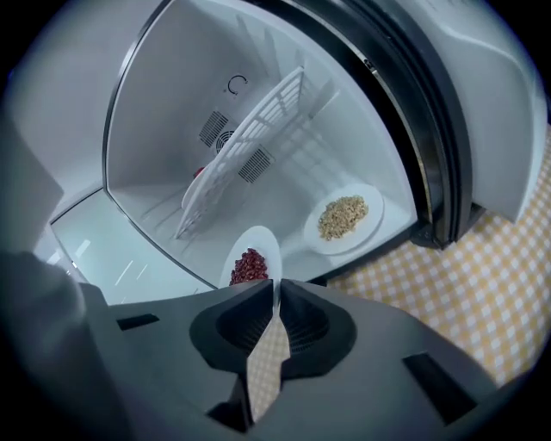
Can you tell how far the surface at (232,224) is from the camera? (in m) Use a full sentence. The picture puts the surface at (232,224) at a depth of 0.399m.
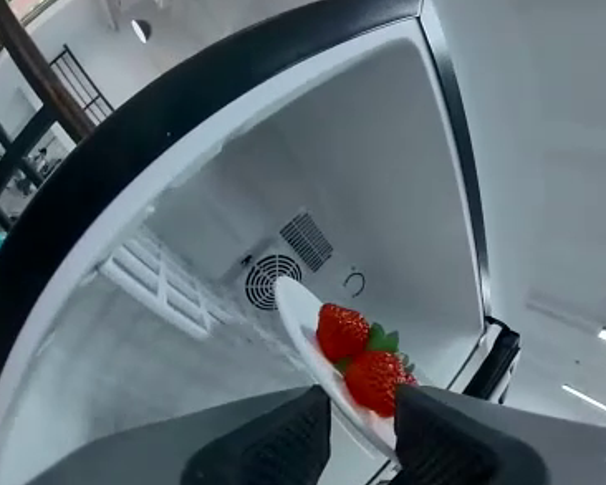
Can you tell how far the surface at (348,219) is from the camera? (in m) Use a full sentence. The picture puts the surface at (348,219) at a depth of 0.346m.
